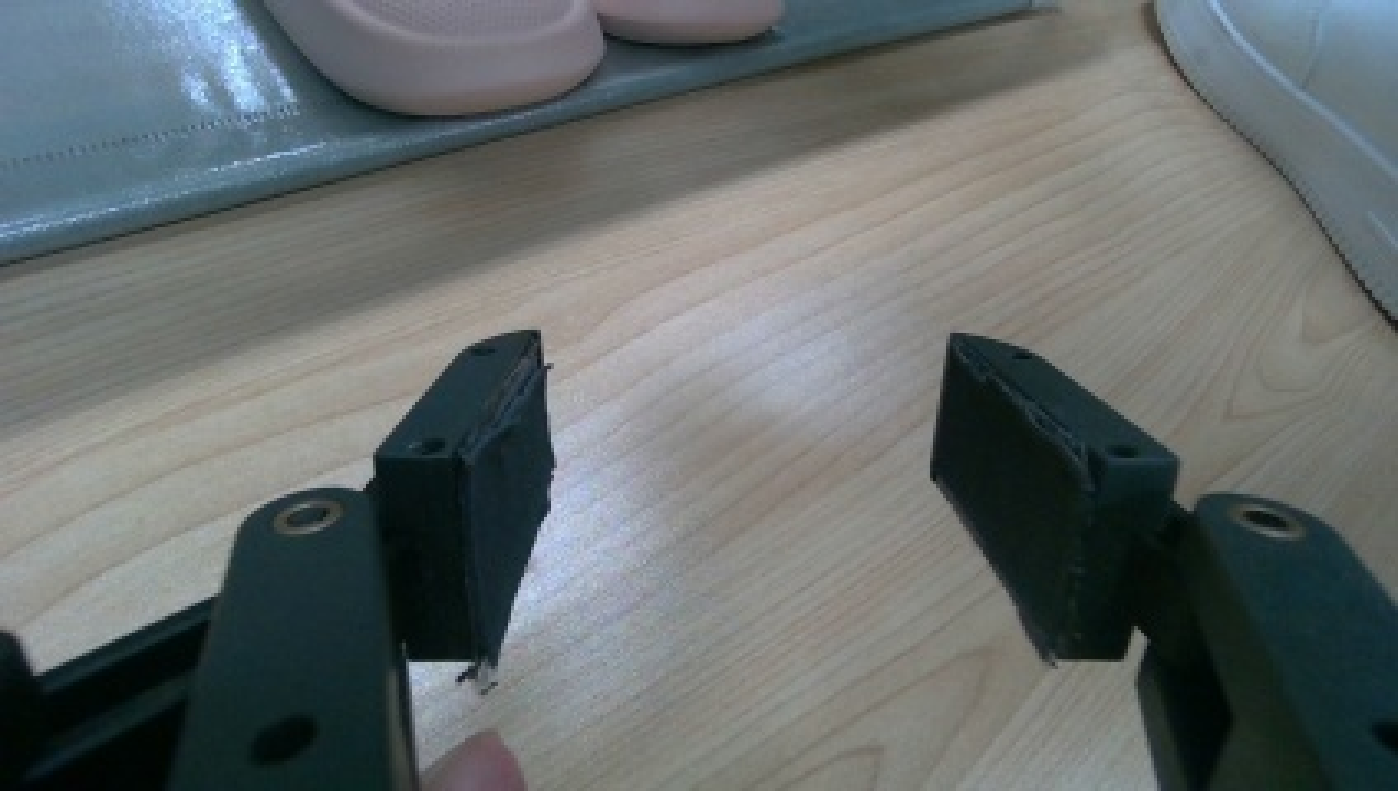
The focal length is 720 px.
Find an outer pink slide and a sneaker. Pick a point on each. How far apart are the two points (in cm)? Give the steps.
Outer pink slide: at (420, 57), depth ≈ 18.9 cm
Sneaker: at (1287, 60), depth ≈ 33.0 cm
Gap across the image ≈ 35.3 cm
Depth gap = 33.0 - 18.9 = 14.1 cm
Distance = sqrt(gap across the image^2 + depth gap^2) = sqrt(35.3^2 + 14.1^2) = 38.0 cm
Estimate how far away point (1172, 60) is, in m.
0.38
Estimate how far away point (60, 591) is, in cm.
13.4
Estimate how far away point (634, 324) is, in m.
0.20
